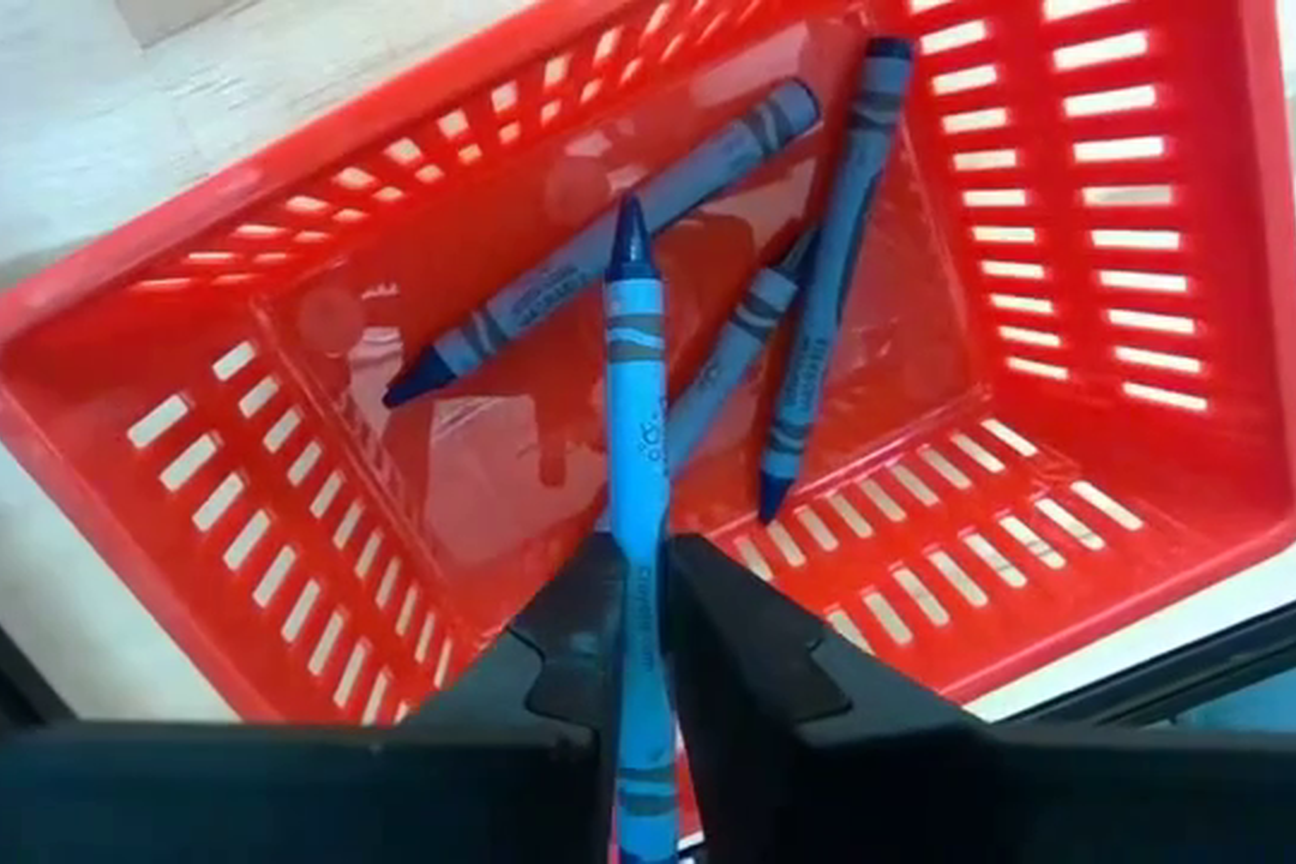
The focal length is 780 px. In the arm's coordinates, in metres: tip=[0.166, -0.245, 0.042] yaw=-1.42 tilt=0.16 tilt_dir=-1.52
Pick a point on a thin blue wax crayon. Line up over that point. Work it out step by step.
Thin blue wax crayon: pixel (632, 457)
Going straight down, the gripper lands at: (588, 442)
Offset right in the image ≈ -0.003 m
Offset up in the image ≈ 0.018 m
Image right, in the arm's axes = (cos(yaw), sin(yaw)) = (cos(-1.42), sin(-1.42)) = (0.150, -0.989)
Image up, in the arm's axes = (-sin(yaw), cos(yaw)) = (0.989, 0.150)
Move = offset right * image right + offset up * image up = -0.003 * (0.150, -0.989) + 0.018 * (0.989, 0.150) = (0.017, 0.006) m
Target = tip + move = (0.166, -0.245) + (0.017, 0.006) = (0.183, -0.239) m
Length of the move = sqrt(0.017^2 + 0.006^2) = 0.018 m
Already lined up (within 0.02 m)? 0.018 < 0.02, so yes
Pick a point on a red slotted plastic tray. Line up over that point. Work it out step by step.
Red slotted plastic tray: pixel (1054, 217)
Going straight down, the gripper lands at: (588, 442)
Offset right in the image ≈ 0.073 m
Offset up in the image ≈ 0.046 m
Image right, in the arm's axes = (cos(yaw), sin(yaw)) = (cos(-1.42), sin(-1.42)) = (0.150, -0.989)
Image up, in the arm's axes = (-sin(yaw), cos(yaw)) = (0.989, 0.150)
Move = offset right * image right + offset up * image up = 0.073 * (0.150, -0.989) + 0.046 * (0.989, 0.150) = (0.056, -0.065) m
Target = tip + move = (0.166, -0.245) + (0.056, -0.065) = (0.222, -0.310) m
Length of the move = sqrt(0.056^2 + (-0.065)^2) = 0.086 m
Already lined up (within 0.02 m)? 0.086 >= 0.02, so no
